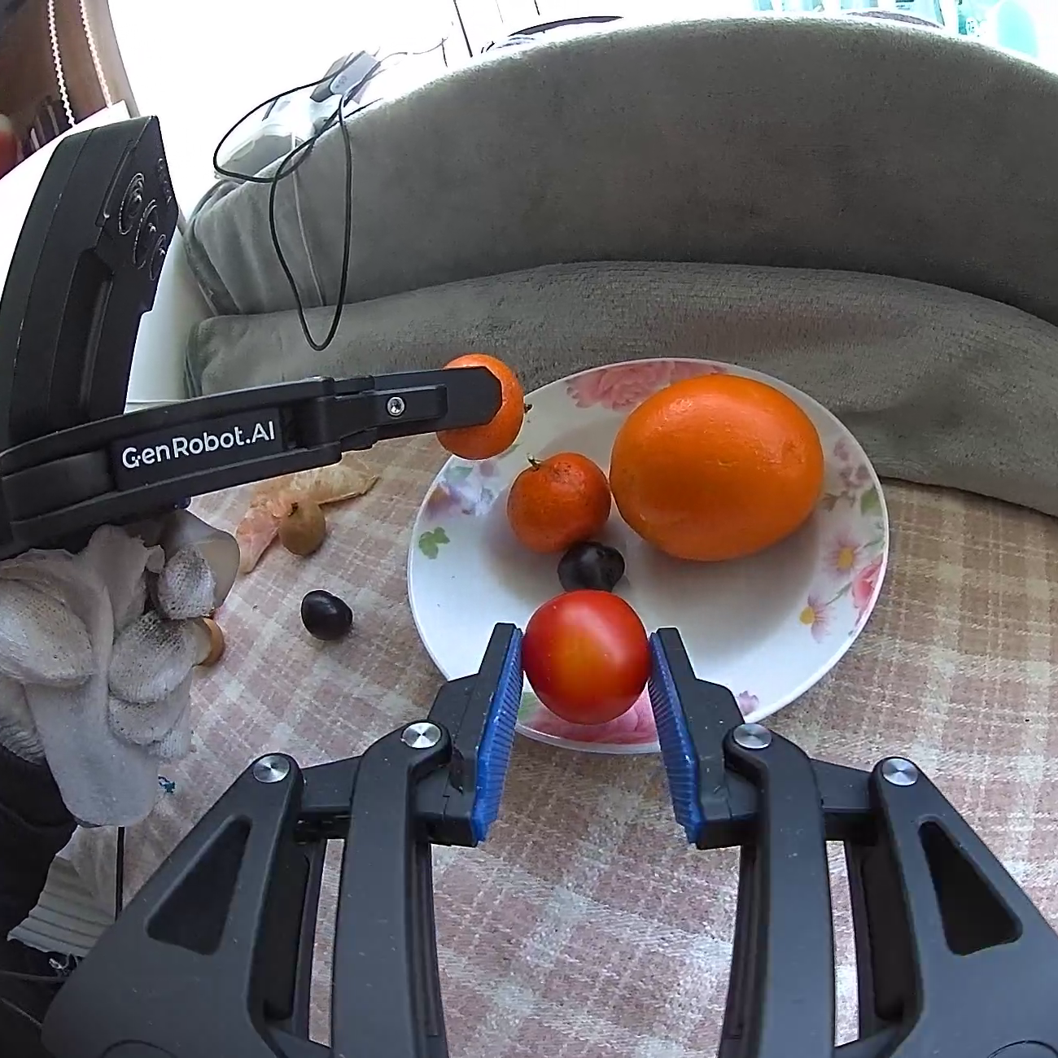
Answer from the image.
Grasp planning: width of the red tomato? That'd be about 2.9 centimetres.
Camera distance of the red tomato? Estimated at 10.8 centimetres.
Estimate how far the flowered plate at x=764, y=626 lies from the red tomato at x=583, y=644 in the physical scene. About 7.4 centimetres, straight-line.
